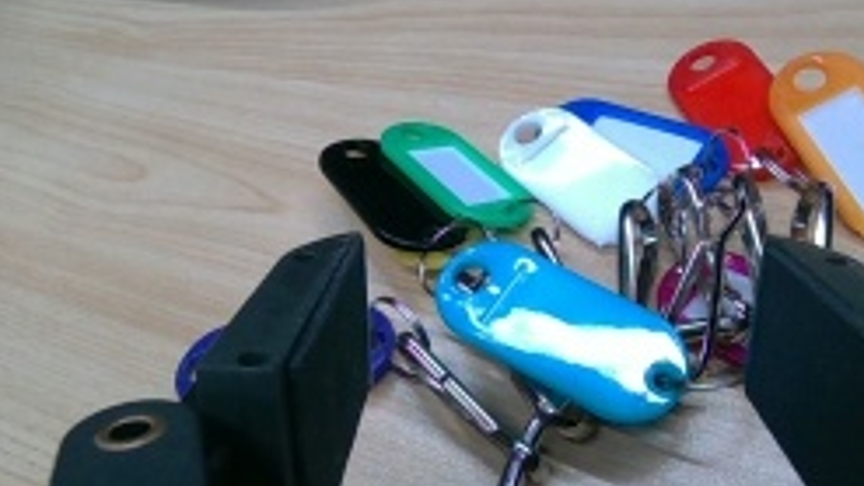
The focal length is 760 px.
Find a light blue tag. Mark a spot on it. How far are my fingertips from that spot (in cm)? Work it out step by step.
Where the fingertips would meet: at (559, 309), depth ≈ 11.2 cm
Light blue tag: at (564, 333), depth ≈ 13.2 cm
Ahead = object depth - fingertip depth = 13.2 - 11.2 = 2.0 cm
Right of the fingertips ≈ 0.3 cm
Down from the fingertips ≈ 0.5 cm
Distance = sqrt(ahead^2 + right^2 + down^2) = sqrt(2.0^2 + 0.3^2 + 0.5^2) = 2.1 cm
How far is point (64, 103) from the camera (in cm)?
24.5
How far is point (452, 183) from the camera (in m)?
0.172
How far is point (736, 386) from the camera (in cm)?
14.0
